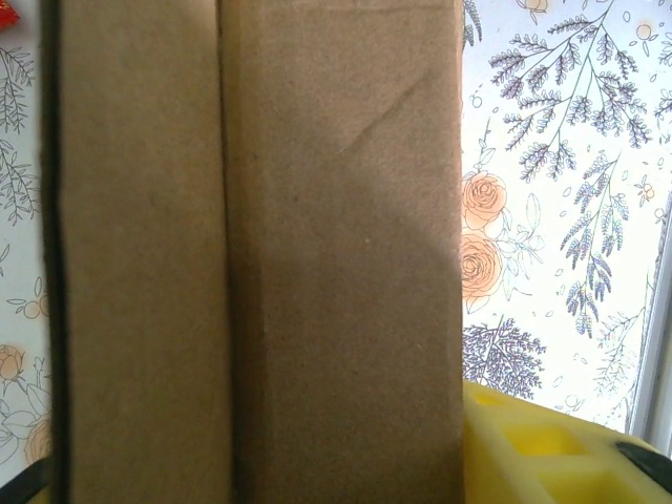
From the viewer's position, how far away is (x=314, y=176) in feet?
0.211

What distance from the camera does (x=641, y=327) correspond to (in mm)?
241

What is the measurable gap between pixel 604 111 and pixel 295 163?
0.252m

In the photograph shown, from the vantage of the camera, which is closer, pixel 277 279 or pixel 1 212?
pixel 277 279

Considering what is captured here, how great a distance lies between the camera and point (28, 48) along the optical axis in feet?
0.750

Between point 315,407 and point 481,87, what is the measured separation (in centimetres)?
22.9

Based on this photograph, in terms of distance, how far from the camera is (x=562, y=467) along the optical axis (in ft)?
0.191

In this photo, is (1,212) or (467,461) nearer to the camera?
(467,461)

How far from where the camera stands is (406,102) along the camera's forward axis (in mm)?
66

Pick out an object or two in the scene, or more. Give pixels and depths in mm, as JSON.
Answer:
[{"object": "cardboard", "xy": [315, 263], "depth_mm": 64}]

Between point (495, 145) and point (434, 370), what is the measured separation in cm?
20.6

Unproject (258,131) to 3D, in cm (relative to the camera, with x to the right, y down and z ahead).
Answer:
(-1.3, -1.9, 6.4)

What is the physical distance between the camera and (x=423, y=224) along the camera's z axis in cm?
6.6

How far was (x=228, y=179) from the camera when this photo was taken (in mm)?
65

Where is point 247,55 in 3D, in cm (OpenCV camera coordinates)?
(-1.5, -3.1, 6.5)

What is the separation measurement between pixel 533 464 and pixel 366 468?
0.025 m

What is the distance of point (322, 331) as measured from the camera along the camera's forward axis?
0.065 metres
